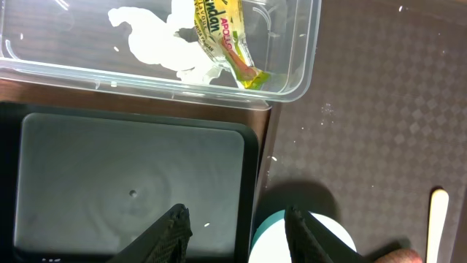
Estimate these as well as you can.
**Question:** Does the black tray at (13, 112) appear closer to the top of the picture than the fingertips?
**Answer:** Yes.

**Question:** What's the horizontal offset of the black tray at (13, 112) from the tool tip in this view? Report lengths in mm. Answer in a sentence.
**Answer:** In the left-right direction, the black tray at (13, 112) is displaced from the claw by 227 mm left.

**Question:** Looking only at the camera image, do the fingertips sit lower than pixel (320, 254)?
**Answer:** No.

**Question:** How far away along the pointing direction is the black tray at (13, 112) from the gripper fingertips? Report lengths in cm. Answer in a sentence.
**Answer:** Looking down the gripper's axis, the fingertips are behind the black tray at (13, 112) by 15.4 cm.

